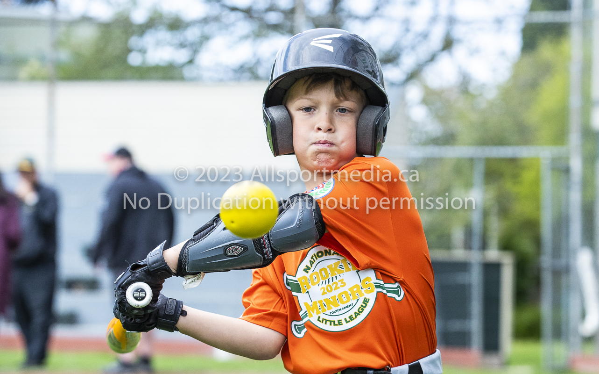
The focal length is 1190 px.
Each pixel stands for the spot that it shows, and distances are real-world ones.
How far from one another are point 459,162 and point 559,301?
9.00ft

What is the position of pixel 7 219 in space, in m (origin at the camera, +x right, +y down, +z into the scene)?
(-3.72, 0.41, 15.20)

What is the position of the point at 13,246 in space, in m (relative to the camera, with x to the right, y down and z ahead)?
(-3.65, 0.76, 15.23)

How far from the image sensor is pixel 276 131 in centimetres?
462

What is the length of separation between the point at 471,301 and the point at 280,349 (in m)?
13.3

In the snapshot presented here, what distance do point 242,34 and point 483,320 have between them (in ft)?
18.7

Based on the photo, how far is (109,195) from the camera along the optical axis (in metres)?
13.8

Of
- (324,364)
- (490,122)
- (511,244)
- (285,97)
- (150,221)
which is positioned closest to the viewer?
(324,364)

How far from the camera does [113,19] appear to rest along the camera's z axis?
19.0 meters

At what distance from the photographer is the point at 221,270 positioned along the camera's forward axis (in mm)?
3629

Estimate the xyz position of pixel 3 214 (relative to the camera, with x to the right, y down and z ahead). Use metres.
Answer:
(-3.77, 0.35, 15.21)

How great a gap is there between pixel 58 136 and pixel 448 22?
6.32 meters

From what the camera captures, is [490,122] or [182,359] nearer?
[182,359]

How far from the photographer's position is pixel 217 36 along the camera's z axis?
18844 mm

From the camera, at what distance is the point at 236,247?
3.54m

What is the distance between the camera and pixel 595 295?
16.0 metres

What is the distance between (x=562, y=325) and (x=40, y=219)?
777 cm

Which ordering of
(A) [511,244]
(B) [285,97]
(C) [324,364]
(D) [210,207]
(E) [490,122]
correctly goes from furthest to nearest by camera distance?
(A) [511,244] → (E) [490,122] → (D) [210,207] → (B) [285,97] → (C) [324,364]

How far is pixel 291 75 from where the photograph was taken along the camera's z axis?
439 centimetres

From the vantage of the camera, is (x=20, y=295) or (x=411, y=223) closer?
(x=411, y=223)

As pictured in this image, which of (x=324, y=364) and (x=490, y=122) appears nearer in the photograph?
(x=324, y=364)

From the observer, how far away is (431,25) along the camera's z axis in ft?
58.8

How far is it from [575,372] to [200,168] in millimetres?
6366
